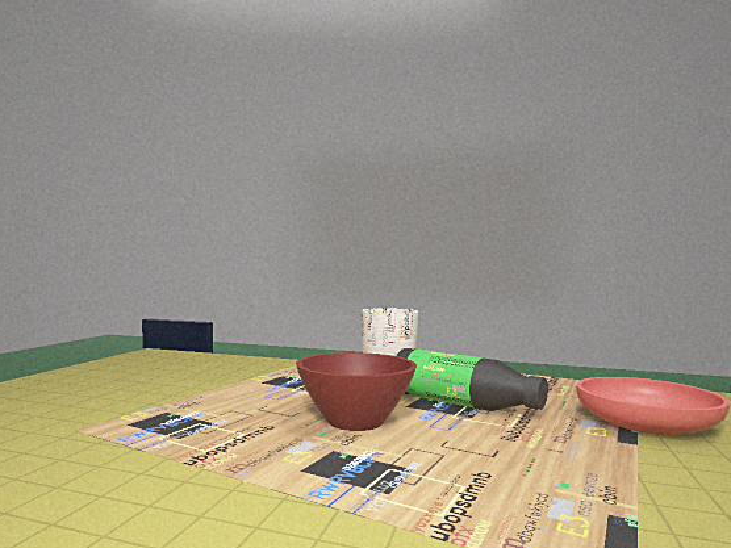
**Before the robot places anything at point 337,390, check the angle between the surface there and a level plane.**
65 deg

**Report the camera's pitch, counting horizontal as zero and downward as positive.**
1 deg

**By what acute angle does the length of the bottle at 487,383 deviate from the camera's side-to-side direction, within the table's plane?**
36 deg

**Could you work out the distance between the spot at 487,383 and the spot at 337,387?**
6.2 inches

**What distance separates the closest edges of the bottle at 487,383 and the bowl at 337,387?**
1.8 inches

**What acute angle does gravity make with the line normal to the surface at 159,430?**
0 deg

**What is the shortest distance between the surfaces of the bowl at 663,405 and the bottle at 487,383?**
1.0 inches

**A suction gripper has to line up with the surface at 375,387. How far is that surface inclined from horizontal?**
69 deg

